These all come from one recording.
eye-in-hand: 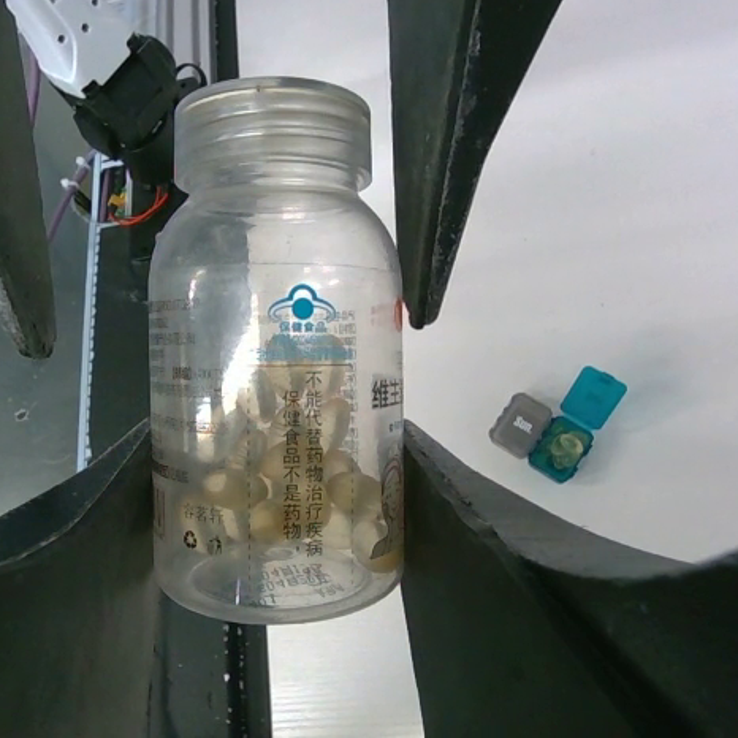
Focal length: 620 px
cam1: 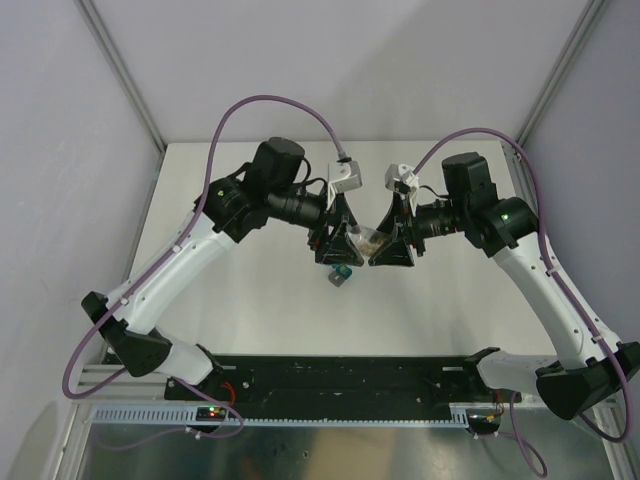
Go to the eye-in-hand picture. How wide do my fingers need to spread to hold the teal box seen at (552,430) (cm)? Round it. 3
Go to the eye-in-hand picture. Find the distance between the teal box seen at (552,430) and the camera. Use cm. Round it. 41
